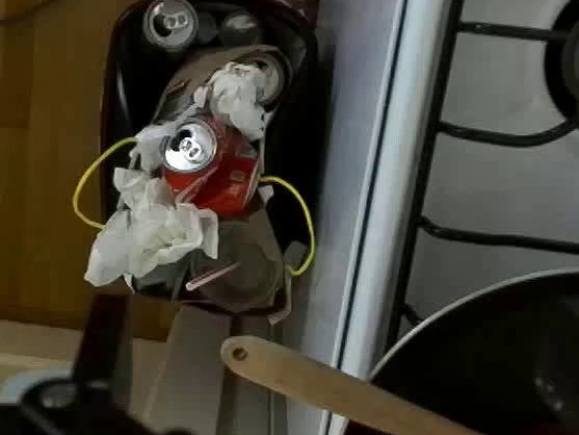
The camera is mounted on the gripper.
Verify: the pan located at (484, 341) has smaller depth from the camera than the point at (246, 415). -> Yes
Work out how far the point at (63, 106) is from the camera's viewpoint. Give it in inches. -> Its depth is about 57.5 in.
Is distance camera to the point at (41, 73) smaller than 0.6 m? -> No
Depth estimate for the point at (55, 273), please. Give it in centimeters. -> Maybe 155.4 cm.
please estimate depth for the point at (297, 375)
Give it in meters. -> I'd say 0.396 m.
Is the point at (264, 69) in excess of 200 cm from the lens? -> No
